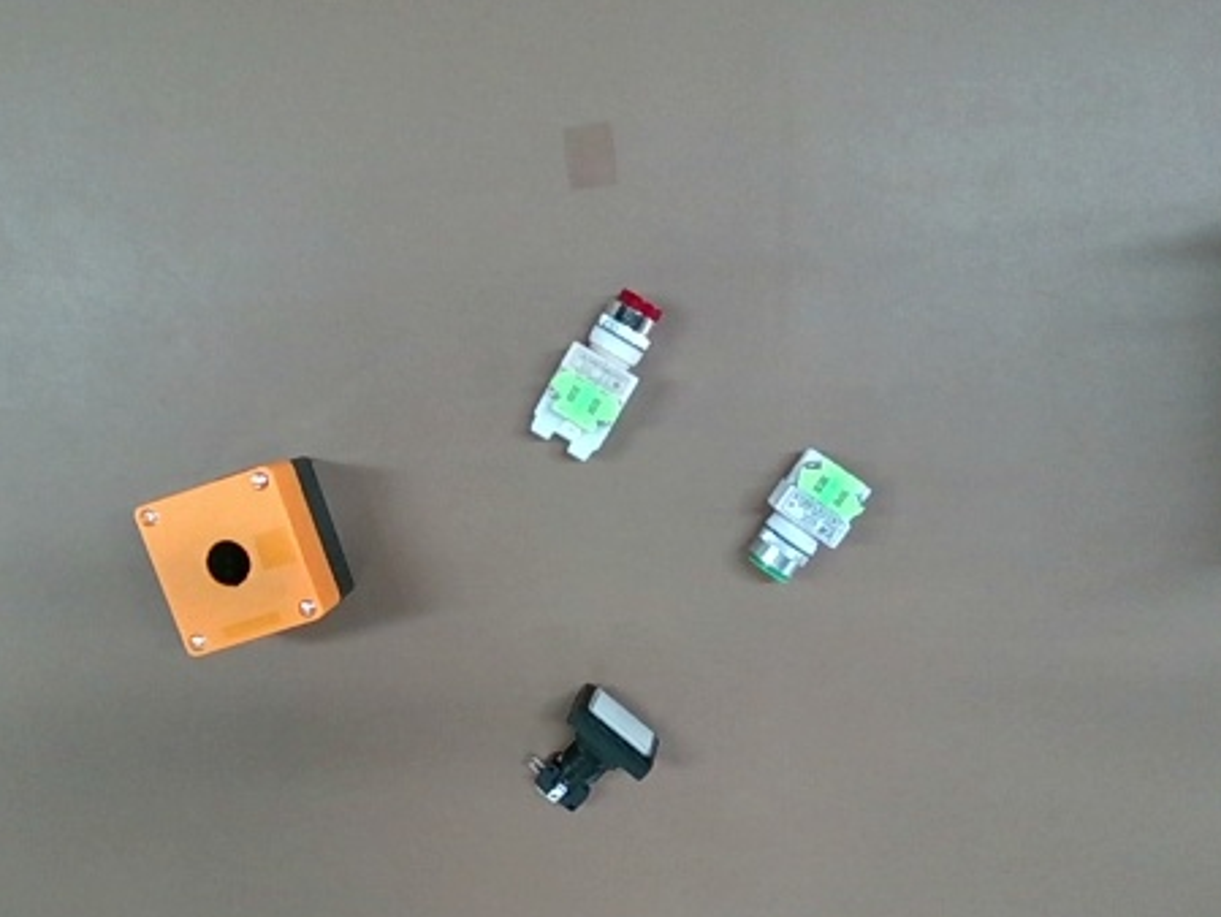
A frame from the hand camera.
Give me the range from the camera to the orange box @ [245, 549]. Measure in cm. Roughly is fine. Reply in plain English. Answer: The orange box @ [245, 549] has a depth from the camera of 49cm.
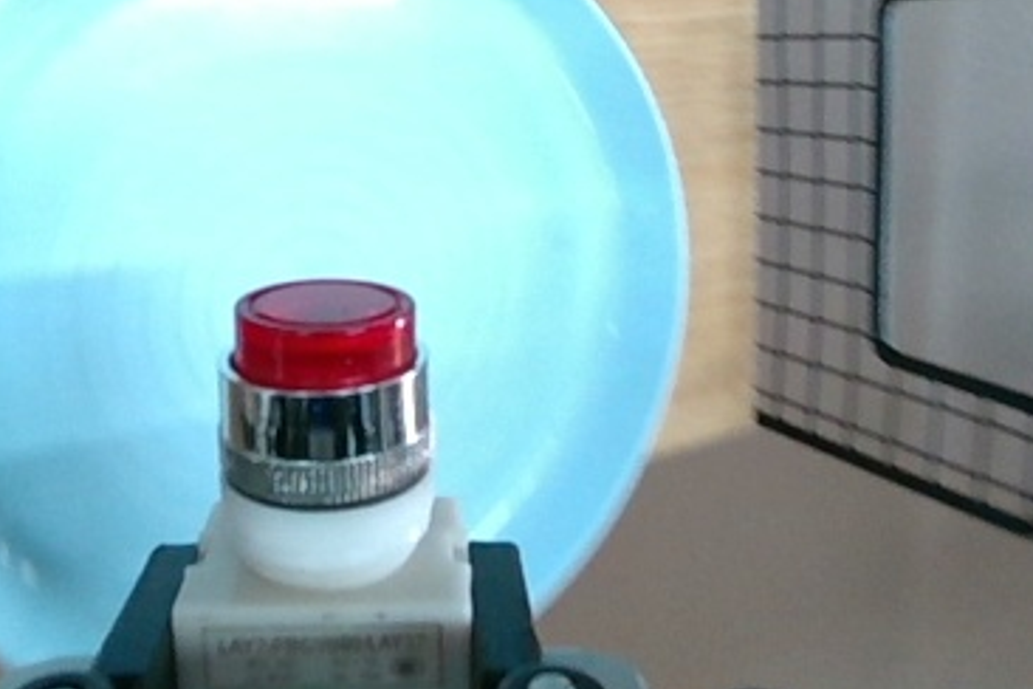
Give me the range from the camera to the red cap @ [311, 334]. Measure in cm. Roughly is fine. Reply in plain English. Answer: The red cap @ [311, 334] has a depth from the camera of 13cm.
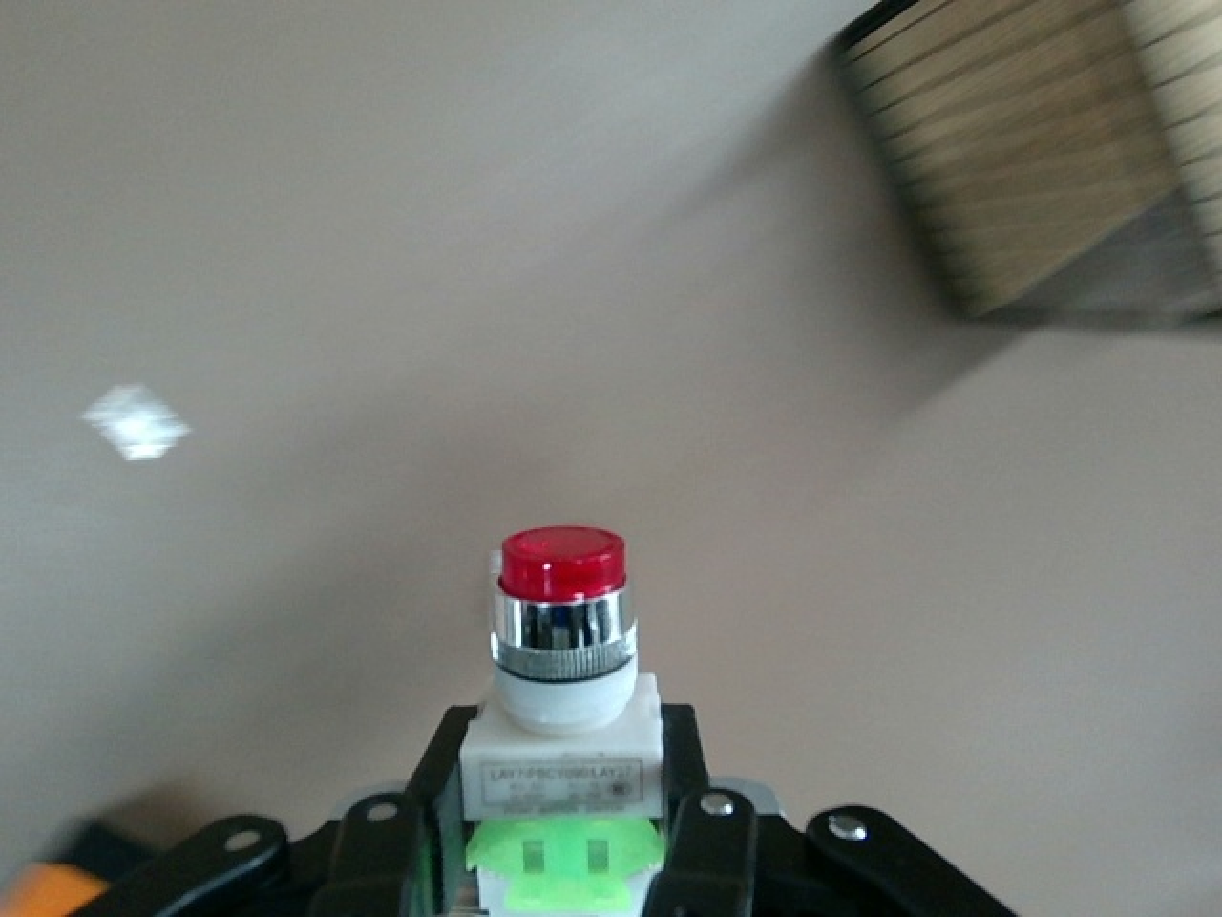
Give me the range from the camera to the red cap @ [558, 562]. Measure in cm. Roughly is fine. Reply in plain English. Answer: The red cap @ [558, 562] has a depth from the camera of 13cm.
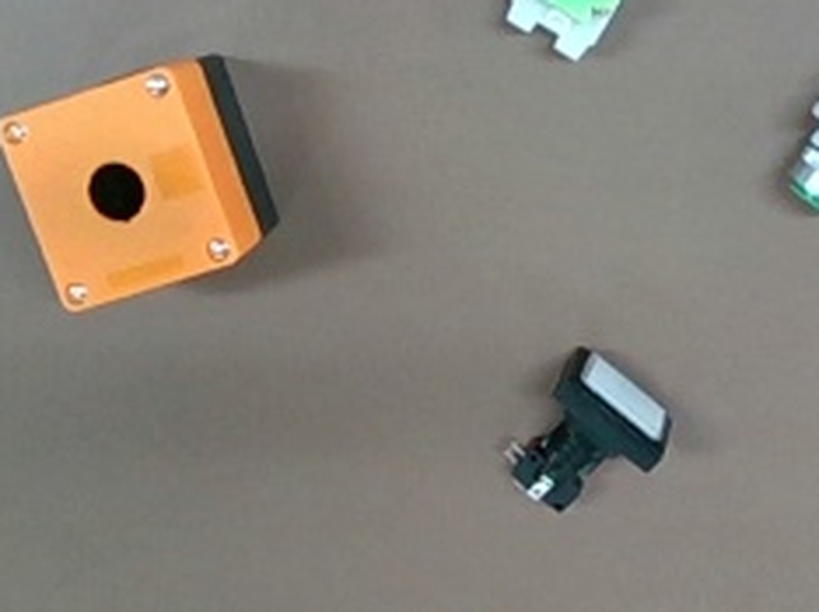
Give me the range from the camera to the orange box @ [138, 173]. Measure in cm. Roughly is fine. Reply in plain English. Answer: The orange box @ [138, 173] has a depth from the camera of 49cm.
